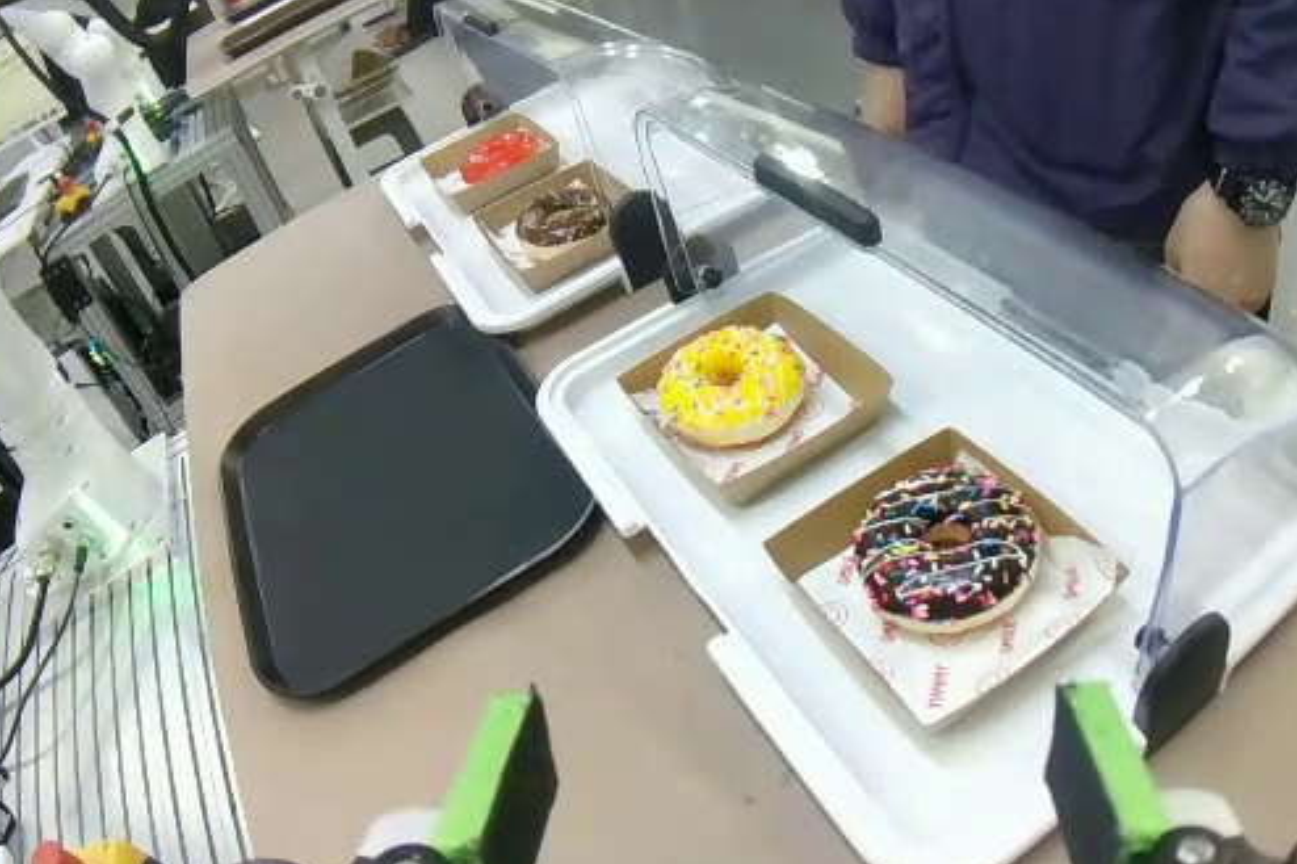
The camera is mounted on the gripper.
Question: Grasp planning: width of the yellow sprinkled donut?
Answer: It's about 9.5 cm across.

Question: What's the camera's distance to the white display tray located at (938, 807)?
Answer: The camera is 39.3 cm from the white display tray located at (938, 807).

